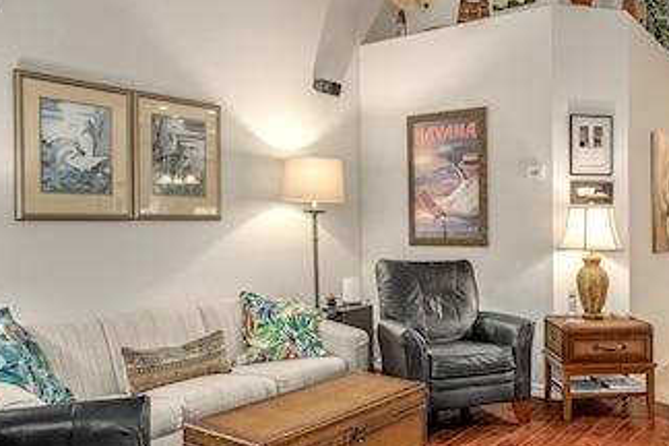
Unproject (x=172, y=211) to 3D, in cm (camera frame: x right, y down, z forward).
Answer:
(-94, -6, 398)

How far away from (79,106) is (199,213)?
92 cm

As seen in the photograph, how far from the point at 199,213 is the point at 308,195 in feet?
2.34

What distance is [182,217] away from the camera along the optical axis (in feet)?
13.2

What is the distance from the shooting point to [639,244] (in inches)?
172

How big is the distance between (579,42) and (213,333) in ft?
10.1

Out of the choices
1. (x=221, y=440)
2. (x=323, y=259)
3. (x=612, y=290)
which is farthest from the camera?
(x=323, y=259)

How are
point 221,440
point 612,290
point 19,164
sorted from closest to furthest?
point 221,440, point 19,164, point 612,290

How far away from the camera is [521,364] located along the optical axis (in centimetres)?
369

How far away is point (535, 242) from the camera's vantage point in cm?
427

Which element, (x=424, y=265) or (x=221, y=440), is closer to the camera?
(x=221, y=440)

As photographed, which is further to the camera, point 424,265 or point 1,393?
point 424,265

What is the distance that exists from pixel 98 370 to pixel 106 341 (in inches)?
6.1

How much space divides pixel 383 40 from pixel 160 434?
3.57 m

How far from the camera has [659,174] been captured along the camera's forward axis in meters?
4.70

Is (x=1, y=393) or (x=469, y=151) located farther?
(x=469, y=151)

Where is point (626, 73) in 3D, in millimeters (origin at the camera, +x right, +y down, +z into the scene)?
(2052, -1051, 4190)

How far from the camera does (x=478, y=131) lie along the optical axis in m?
4.54

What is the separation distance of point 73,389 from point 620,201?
352 centimetres

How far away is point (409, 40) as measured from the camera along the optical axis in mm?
4980

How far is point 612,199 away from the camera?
4236mm

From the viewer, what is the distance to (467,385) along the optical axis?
3.61 m

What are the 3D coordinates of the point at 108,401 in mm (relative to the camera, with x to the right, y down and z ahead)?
(-739, 604, 2256)
